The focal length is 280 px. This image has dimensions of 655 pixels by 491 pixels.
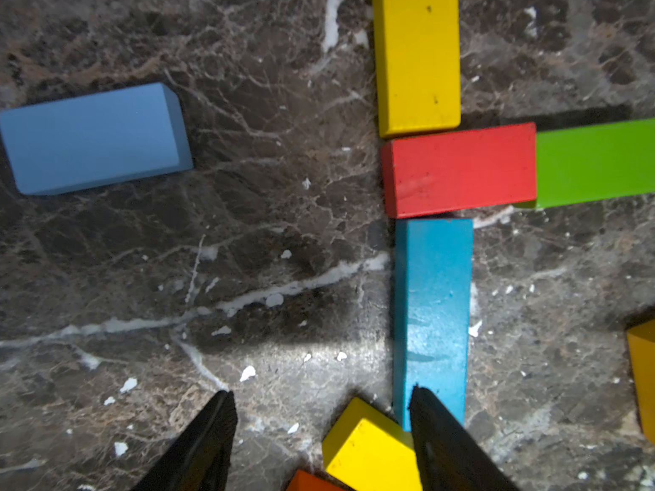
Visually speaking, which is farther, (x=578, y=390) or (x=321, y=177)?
(x=578, y=390)

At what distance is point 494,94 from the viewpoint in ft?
0.419

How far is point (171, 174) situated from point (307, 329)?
88 millimetres

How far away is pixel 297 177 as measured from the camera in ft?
0.409

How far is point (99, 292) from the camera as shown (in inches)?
4.84

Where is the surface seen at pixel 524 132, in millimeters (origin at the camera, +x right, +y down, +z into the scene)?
(79, -42, 116)

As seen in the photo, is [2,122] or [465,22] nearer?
[2,122]

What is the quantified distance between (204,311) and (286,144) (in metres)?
0.079

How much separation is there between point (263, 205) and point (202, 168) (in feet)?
0.098

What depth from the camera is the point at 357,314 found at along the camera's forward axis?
13.6 centimetres

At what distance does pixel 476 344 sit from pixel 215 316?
126 mm

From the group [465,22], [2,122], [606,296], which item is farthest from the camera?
[606,296]

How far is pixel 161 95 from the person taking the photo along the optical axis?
0.333 ft

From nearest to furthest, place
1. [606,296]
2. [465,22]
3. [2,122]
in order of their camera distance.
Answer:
[2,122], [465,22], [606,296]

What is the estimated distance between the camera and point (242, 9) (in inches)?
4.47

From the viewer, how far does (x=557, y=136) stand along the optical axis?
118 mm

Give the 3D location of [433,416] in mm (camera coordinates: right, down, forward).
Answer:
(29, 44, 80)

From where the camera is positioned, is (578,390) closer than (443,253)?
No

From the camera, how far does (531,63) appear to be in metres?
0.128

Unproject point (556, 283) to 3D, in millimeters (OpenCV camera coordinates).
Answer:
(110, 17, 142)

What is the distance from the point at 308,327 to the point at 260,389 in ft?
0.122

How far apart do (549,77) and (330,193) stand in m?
0.110

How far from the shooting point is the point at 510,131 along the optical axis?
11.5 cm
